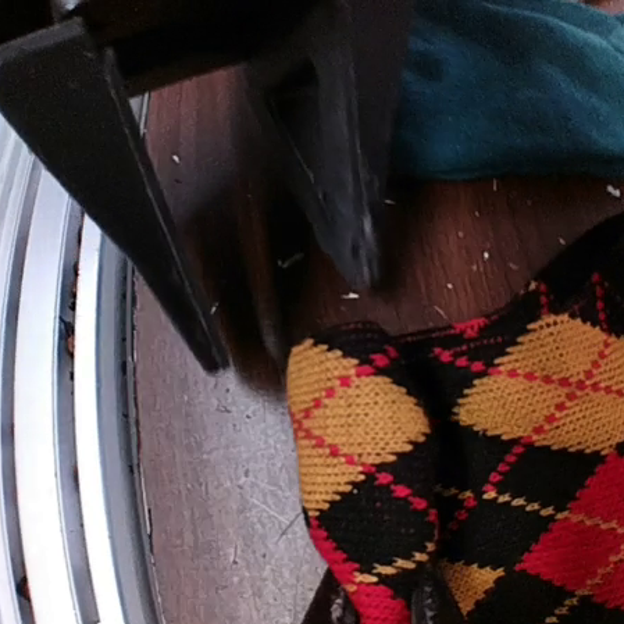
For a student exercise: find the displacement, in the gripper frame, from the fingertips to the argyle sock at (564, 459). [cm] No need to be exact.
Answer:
4 cm to the right, 2 cm up, 2 cm forward
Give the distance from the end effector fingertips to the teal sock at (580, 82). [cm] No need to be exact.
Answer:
~15 cm
